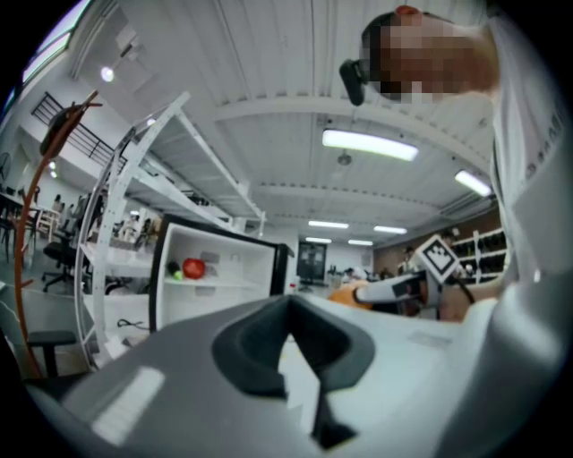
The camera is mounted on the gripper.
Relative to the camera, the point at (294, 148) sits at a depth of 1.91 metres.
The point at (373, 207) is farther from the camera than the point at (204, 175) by 2.19 metres.
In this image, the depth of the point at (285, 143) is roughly 1.84 metres.
